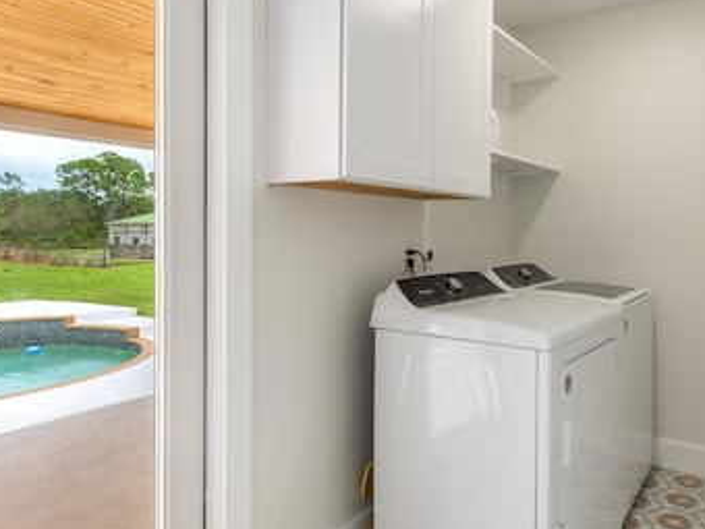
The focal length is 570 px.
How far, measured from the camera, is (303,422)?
196 centimetres

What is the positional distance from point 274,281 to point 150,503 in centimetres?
67

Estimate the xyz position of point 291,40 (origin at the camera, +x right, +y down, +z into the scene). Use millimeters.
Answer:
(-166, -656, 1689)

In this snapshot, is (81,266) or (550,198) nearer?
(81,266)

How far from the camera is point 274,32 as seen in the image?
173 cm

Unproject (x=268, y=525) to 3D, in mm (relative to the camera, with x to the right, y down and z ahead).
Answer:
(-235, 791, 1864)

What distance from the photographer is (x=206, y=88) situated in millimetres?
1685

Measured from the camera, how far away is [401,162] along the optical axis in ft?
5.83

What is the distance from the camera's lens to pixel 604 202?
2.80 meters

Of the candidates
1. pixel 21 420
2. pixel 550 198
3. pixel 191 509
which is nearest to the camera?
pixel 21 420

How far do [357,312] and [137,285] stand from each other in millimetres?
789

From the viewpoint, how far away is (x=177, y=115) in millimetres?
1624

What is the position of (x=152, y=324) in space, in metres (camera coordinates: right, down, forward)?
(-0.51, 0.15, 1.64)

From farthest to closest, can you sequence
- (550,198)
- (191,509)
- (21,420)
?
1. (550,198)
2. (191,509)
3. (21,420)

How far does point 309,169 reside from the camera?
1.65 m

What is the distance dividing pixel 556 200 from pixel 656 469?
1459mm

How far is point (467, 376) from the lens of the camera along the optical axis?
1740 mm

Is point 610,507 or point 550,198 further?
point 550,198

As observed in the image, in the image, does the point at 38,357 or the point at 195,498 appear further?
the point at 195,498

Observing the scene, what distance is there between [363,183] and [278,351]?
23.4 inches

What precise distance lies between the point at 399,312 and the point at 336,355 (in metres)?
0.29

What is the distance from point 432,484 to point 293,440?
0.47 meters

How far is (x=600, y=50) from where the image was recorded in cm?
275
